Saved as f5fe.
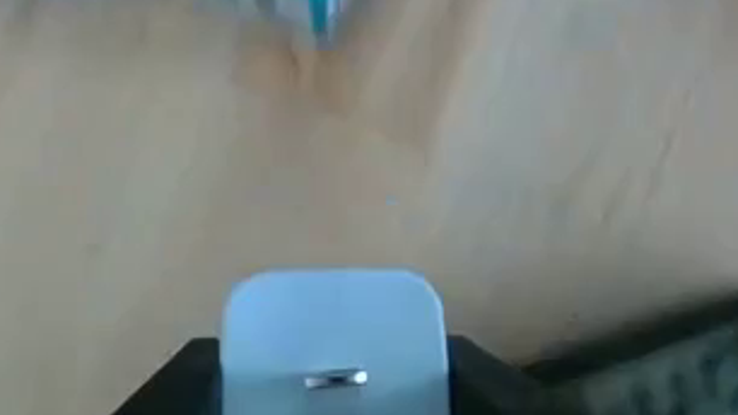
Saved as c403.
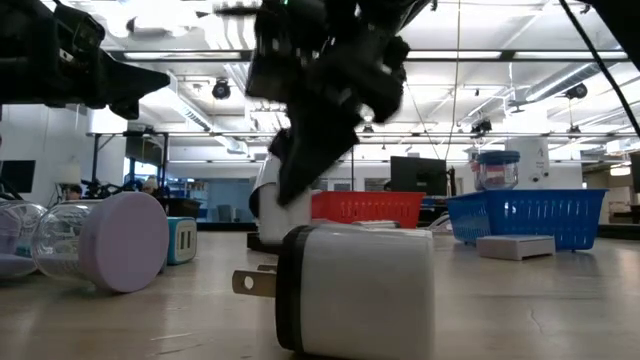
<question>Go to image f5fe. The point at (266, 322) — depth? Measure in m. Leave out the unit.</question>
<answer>0.097</answer>
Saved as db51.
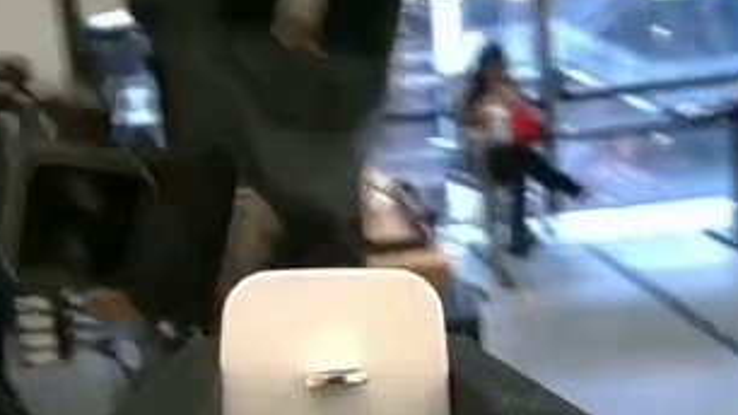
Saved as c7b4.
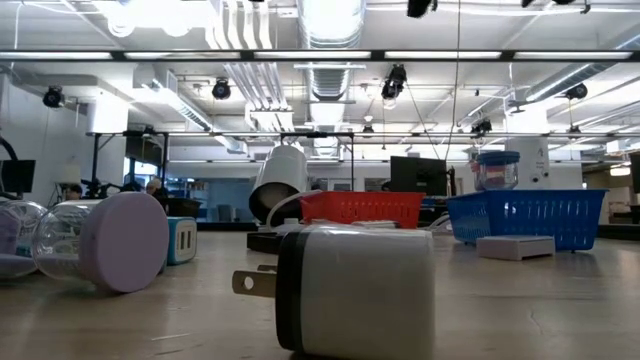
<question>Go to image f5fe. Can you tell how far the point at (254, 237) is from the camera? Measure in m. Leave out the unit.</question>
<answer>0.157</answer>
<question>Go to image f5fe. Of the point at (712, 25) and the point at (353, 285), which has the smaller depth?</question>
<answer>point at (353, 285)</answer>
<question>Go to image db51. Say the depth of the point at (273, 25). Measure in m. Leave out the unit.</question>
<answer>0.218</answer>
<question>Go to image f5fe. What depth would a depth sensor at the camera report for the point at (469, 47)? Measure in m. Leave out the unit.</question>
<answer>0.164</answer>
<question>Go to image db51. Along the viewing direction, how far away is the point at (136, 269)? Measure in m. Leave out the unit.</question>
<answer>0.243</answer>
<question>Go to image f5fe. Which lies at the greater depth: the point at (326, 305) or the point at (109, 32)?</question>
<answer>point at (109, 32)</answer>
